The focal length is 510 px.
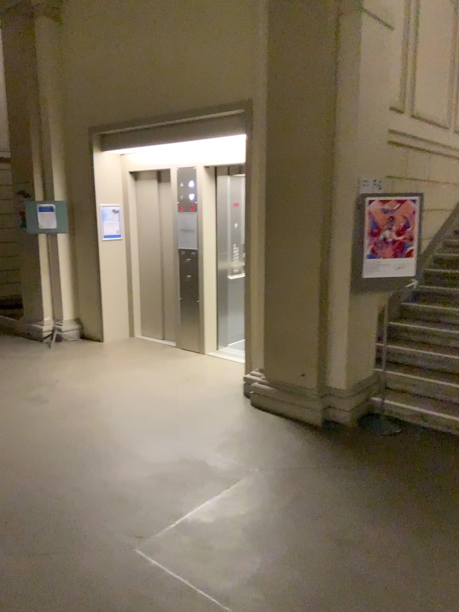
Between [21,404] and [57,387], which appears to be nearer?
[21,404]

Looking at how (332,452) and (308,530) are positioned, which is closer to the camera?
(308,530)

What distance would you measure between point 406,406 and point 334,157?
2.07 m

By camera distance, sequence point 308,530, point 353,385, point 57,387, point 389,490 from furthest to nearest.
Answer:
point 57,387
point 353,385
point 389,490
point 308,530

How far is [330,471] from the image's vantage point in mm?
3318

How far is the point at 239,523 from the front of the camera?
9.12 ft

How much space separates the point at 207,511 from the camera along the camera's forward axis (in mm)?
2887

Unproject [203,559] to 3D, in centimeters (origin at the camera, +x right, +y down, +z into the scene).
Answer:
(-12, 128, 250)

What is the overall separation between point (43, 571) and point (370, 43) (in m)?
4.00

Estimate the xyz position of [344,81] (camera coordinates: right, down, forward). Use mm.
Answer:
(845, -1592, 3701)

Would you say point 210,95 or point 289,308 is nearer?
point 289,308

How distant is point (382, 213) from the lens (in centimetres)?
375

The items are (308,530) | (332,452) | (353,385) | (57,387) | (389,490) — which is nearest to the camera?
(308,530)

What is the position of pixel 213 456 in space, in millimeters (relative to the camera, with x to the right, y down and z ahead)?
(-109, 1093, 3520)

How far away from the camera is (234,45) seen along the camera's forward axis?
4656 mm

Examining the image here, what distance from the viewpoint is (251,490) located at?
311 centimetres

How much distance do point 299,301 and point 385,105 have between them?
5.75ft

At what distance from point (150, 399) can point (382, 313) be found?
7.27 ft

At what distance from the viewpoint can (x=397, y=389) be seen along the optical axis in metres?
4.39

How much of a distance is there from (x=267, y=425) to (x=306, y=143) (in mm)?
2217

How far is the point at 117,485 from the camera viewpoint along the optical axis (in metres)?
3.15

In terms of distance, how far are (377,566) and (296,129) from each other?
2983 millimetres

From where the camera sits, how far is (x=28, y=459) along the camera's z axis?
3.48 meters
